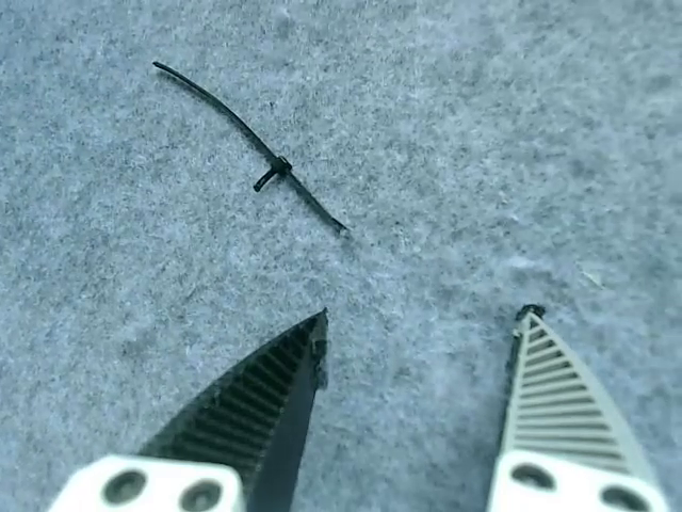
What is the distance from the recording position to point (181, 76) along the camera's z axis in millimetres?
180

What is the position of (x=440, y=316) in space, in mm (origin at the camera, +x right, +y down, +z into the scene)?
(27, 17, 130)

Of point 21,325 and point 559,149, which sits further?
point 21,325

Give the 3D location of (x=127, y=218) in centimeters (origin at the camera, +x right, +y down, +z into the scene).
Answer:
(-7.9, -1.3, 17.9)

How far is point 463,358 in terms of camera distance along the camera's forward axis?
0.13m

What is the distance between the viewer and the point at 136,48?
0.19 m

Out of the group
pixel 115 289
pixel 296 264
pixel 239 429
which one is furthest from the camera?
pixel 115 289

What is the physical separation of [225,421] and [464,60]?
4.58 inches

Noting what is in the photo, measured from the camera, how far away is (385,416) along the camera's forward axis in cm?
13.1

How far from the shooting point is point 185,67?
18.2 cm

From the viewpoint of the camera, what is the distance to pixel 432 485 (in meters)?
0.12

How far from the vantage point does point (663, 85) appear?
12.0 centimetres

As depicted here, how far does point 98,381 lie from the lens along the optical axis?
0.554 ft

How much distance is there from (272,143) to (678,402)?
0.433 feet

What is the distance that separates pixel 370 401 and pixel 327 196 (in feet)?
0.20

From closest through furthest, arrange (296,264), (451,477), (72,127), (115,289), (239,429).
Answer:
(239,429) → (451,477) → (296,264) → (115,289) → (72,127)

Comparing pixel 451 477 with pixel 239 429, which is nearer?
pixel 239 429

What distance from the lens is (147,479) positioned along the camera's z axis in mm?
73

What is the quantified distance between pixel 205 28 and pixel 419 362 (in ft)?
0.47

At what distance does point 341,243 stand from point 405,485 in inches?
2.69

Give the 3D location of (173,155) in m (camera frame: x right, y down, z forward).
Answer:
(-0.061, -0.036, 0.176)

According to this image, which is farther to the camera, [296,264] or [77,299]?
[77,299]

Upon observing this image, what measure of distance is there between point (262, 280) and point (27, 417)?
10.8 centimetres
